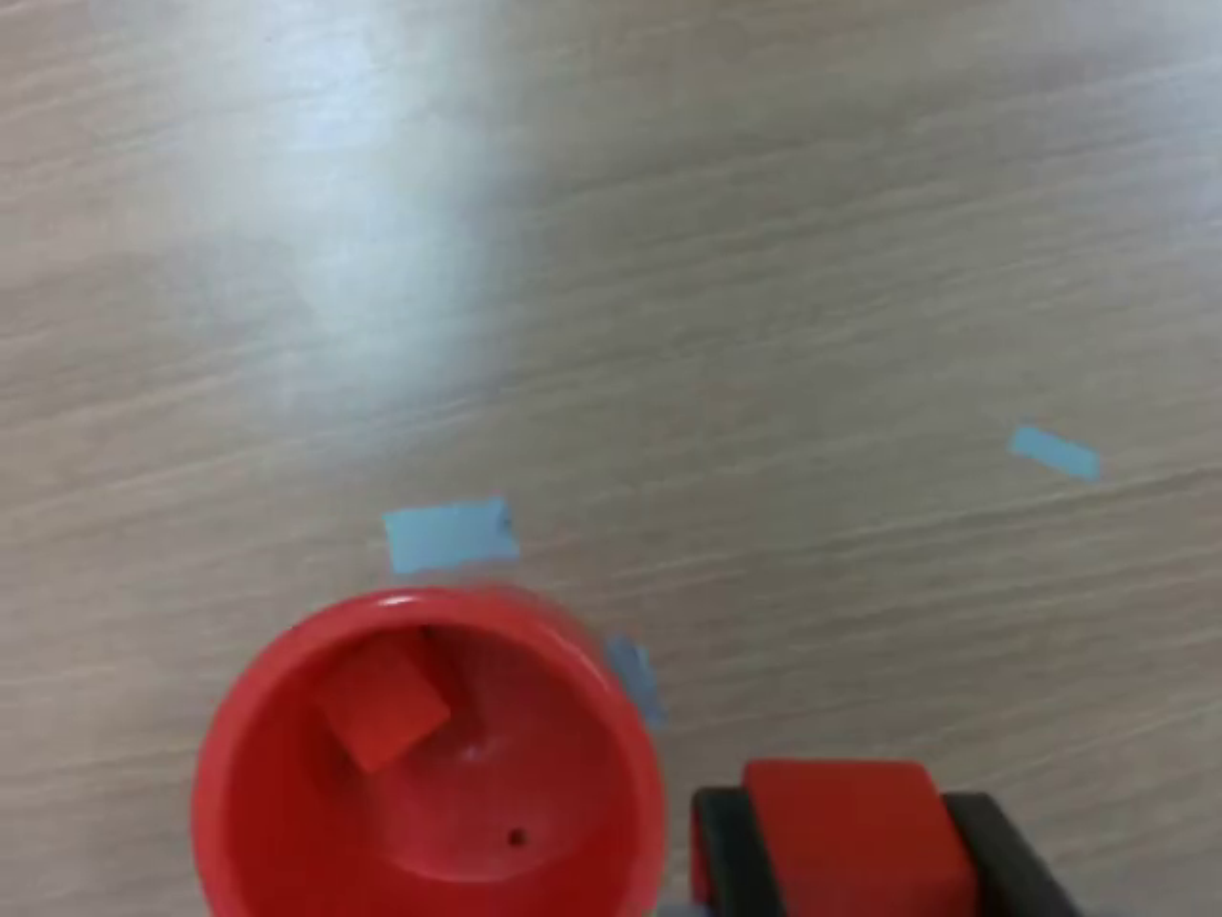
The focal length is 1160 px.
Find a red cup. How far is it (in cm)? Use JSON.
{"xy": [434, 753], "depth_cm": 30.4}
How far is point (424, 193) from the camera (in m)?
0.305
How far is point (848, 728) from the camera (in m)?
0.310
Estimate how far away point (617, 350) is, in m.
0.306
